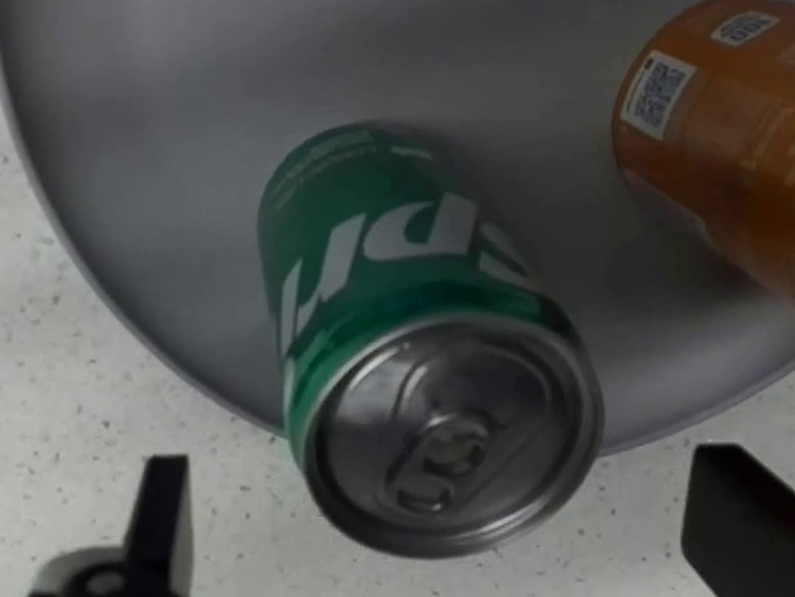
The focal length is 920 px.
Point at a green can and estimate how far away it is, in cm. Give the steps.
Position in the image: (440, 414)
Edge pixels: (284, 396), (536, 282)
Apparent size = sqrt((536 - 284)^2 + (396 - 282)^2) = 277 px
Actual size ≈ 4.8 cm
Depth = focal length * actual size / apparent size = 920 * 4.8 / 277 = 15.9 cm
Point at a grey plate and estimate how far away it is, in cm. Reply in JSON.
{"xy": [187, 47], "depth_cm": 22.4}
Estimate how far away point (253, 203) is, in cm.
24.5
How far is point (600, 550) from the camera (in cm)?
32.4
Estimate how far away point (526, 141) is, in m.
0.244
